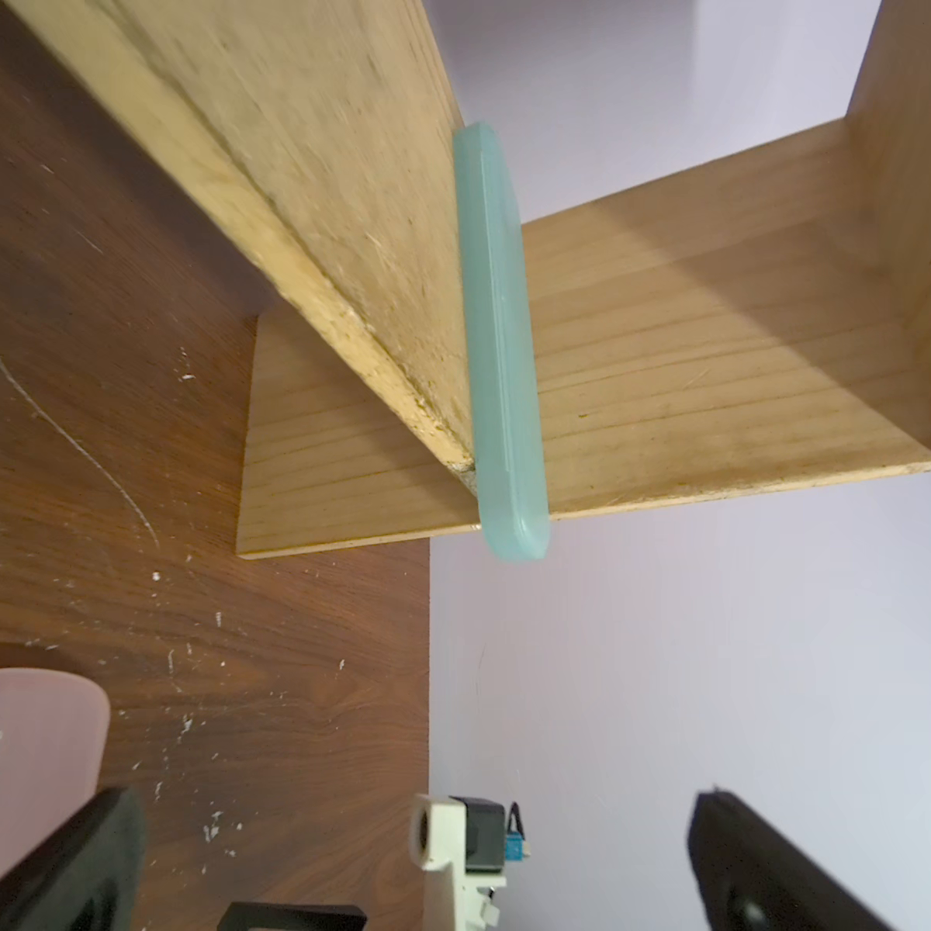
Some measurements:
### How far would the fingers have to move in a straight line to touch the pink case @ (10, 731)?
235 mm in a straight line.

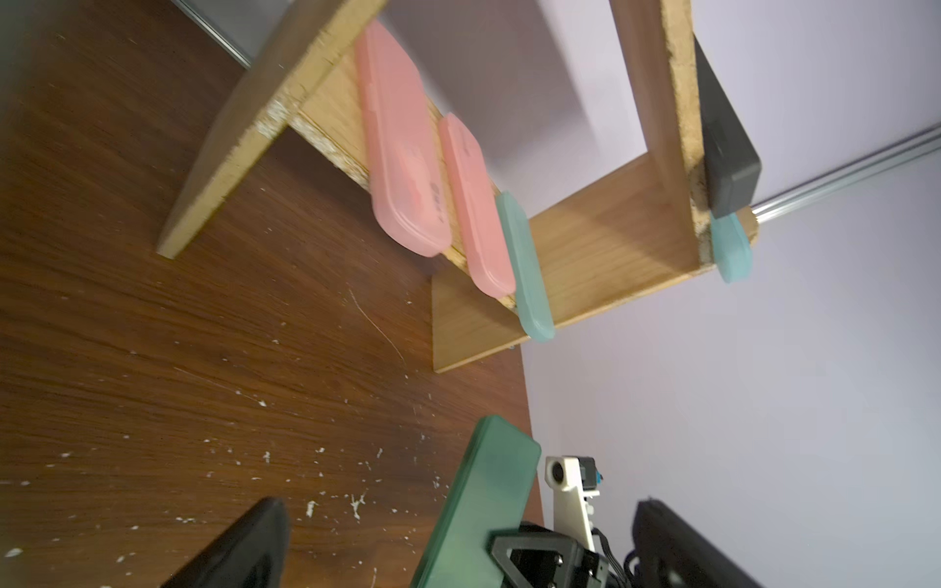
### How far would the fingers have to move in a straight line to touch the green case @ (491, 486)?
233 mm in a straight line.

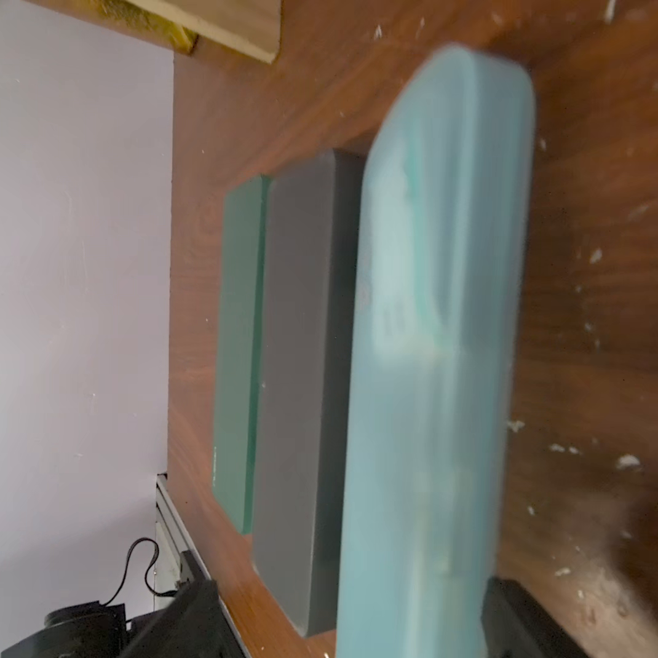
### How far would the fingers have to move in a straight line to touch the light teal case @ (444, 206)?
96 mm in a straight line.

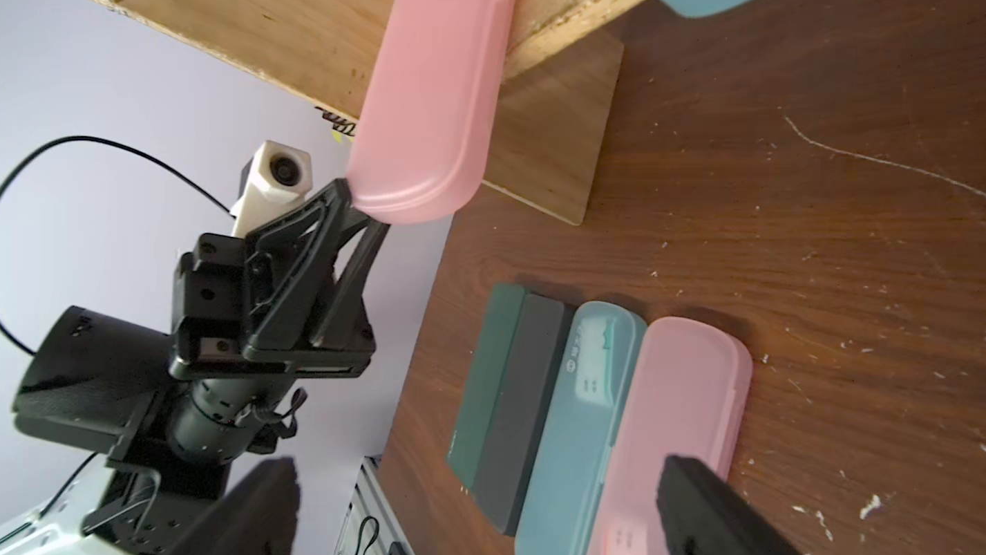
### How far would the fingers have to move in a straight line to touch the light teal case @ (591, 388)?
314 mm in a straight line.

